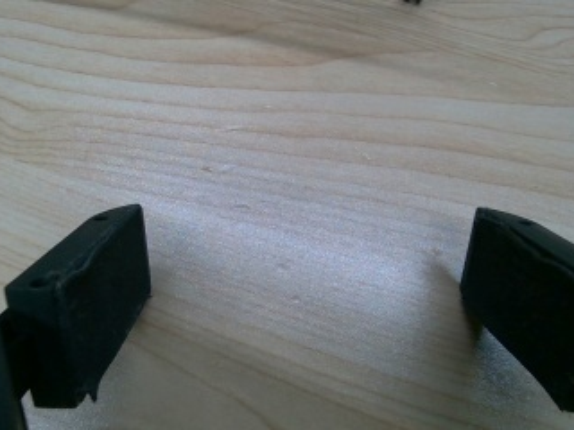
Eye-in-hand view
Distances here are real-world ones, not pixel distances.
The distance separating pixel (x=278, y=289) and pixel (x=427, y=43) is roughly 0.107 m.
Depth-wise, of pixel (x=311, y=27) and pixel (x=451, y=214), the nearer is pixel (x=451, y=214).
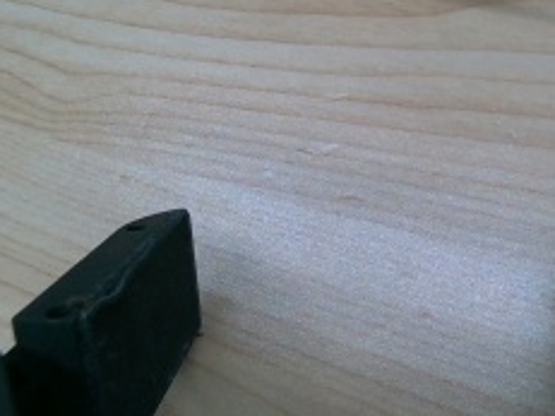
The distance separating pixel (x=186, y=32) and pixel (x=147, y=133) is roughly 0.033 m.
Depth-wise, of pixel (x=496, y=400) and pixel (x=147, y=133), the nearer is pixel (x=496, y=400).
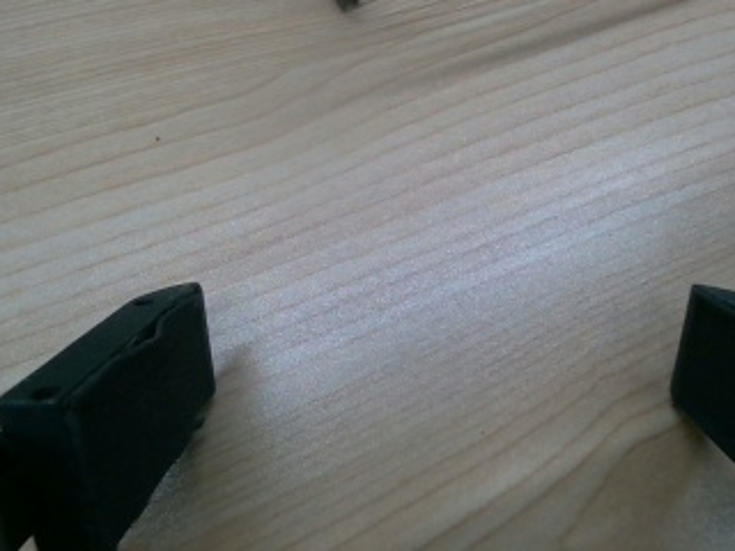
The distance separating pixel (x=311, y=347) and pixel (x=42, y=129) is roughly 0.095 m.
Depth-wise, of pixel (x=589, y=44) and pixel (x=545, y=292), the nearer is pixel (x=545, y=292).
